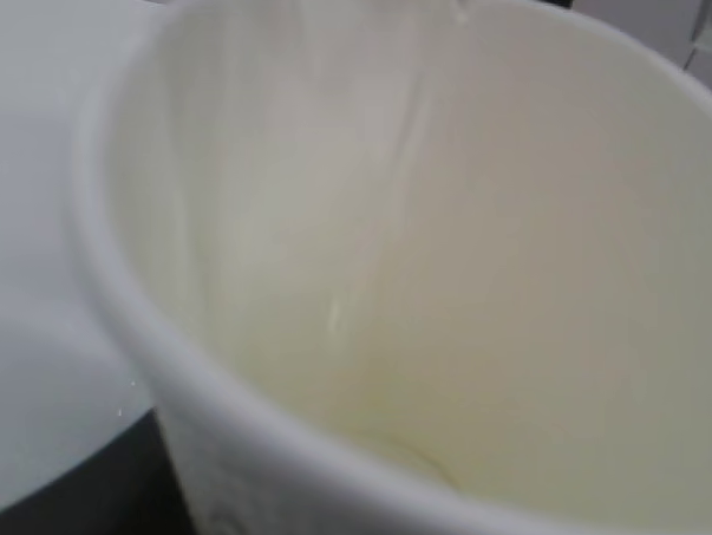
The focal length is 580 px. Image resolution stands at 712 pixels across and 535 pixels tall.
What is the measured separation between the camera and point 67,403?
0.189 meters

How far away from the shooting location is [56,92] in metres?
0.311

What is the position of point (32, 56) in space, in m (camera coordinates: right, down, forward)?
(-0.186, -0.122, 0.334)

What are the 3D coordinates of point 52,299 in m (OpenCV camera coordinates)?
(-0.112, 0.012, 0.217)

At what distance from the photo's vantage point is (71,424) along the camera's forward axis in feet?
0.605

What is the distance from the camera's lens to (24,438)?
181mm

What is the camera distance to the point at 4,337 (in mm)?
203

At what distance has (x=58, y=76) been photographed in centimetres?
32.3

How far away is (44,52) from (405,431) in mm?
321

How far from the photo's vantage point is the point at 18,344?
202 millimetres

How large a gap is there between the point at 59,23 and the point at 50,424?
28.9 cm

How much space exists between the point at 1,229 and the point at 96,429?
10.5cm

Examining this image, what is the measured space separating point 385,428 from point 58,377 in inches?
4.66

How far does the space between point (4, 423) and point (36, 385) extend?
0.047 feet

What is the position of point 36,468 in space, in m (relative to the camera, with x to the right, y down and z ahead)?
(-0.095, 0.059, 0.175)

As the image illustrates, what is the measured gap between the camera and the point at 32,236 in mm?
237

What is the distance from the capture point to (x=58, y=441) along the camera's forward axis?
0.181 m
